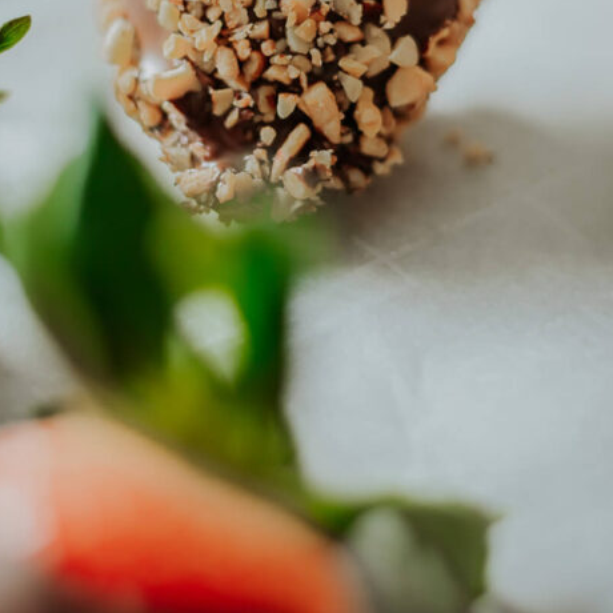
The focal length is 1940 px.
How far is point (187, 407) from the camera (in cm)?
14.1
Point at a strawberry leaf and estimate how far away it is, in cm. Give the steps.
Pixel: (168, 377)
Opposite edges: (49, 193), (471, 599)
Span in pixels = sqrt((471 - 49)^2 + (599 - 193)^2) = 586 px
True span: about 4.2 cm
Depth = focal length * true span / span in pixels = 1940 * 4.2 / 586 = 13.9 cm
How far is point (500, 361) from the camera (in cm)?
18.7
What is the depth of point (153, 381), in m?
0.14
